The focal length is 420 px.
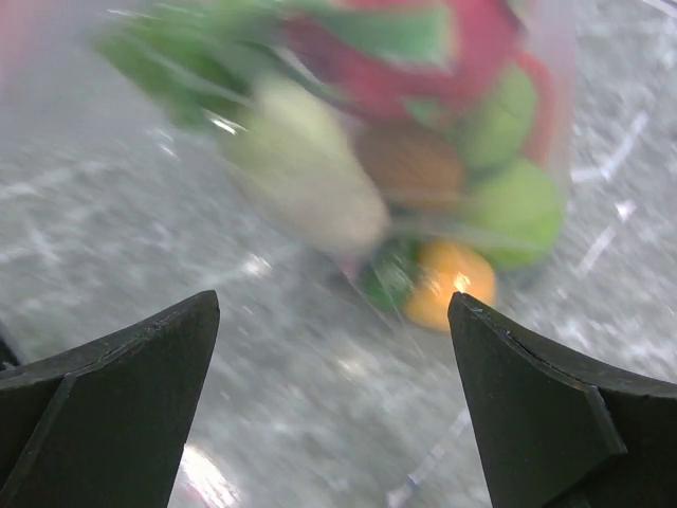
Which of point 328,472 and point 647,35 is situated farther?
point 647,35

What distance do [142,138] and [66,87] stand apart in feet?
0.333

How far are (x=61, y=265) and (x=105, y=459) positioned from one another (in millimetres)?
285

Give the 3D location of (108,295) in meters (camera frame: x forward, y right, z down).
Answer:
(0.303, -0.175, 0.032)

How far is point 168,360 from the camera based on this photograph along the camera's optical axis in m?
0.110

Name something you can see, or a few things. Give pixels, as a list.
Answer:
- bag (423, 118)

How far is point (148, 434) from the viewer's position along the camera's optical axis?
0.100m

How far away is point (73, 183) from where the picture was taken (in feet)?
1.125

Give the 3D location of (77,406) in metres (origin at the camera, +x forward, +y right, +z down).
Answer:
(0.074, -0.048, 0.028)

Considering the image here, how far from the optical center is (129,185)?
344mm

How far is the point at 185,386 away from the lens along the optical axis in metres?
0.122

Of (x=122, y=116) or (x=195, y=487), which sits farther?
(x=122, y=116)

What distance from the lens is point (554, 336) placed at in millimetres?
306

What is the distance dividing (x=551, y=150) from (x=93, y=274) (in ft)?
1.315

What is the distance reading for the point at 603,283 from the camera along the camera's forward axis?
1.069ft

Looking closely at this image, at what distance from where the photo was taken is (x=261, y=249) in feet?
1.066

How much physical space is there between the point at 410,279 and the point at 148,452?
20.9 cm

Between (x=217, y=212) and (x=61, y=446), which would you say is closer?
(x=61, y=446)
